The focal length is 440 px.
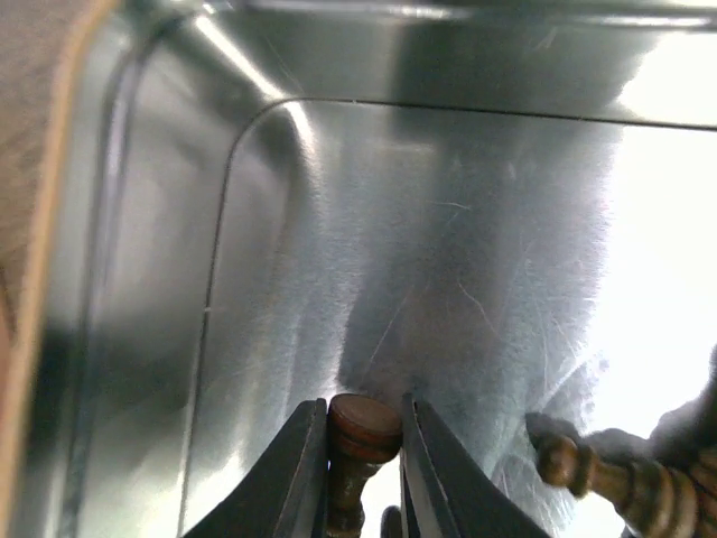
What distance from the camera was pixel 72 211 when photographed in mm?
67

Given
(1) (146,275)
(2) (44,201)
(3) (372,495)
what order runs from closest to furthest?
(2) (44,201), (1) (146,275), (3) (372,495)

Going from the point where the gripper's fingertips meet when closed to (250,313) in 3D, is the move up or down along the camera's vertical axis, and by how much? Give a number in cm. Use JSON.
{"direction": "up", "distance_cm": 2.3}

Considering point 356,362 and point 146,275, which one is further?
point 356,362

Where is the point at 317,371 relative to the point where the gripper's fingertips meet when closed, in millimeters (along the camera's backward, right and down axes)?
(-17, -12, -8)

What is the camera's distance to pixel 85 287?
72mm

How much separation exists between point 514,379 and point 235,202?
84 mm

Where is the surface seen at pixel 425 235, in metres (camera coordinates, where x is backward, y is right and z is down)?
(-0.108, 0.017, -0.008)

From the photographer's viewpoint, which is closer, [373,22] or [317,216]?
[373,22]

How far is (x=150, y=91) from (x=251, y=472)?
0.215ft

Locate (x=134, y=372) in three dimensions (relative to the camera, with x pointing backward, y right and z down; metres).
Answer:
(-0.088, -0.045, 0.021)

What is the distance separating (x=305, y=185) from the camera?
11.3 centimetres

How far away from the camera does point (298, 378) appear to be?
0.113 meters

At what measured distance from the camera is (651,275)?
3.87 inches

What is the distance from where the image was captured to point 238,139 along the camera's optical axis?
0.119 m

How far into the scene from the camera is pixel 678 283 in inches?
3.83

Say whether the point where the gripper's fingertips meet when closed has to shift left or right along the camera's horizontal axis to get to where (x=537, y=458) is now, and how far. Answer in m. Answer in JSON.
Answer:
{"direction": "right", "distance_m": 0.040}

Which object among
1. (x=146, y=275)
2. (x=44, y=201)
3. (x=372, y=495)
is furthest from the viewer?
(x=372, y=495)

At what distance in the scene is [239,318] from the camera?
11.7 cm

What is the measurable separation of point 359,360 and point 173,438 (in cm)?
5.1

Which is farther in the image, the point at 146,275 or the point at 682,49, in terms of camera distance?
the point at 146,275

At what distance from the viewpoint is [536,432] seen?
103mm

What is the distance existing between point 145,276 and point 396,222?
0.058m

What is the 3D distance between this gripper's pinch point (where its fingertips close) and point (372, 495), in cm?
2.6

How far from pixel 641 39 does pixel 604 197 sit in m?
0.043

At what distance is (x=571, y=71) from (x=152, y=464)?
0.120 metres

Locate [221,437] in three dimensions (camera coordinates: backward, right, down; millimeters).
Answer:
(-117, -36, 45)
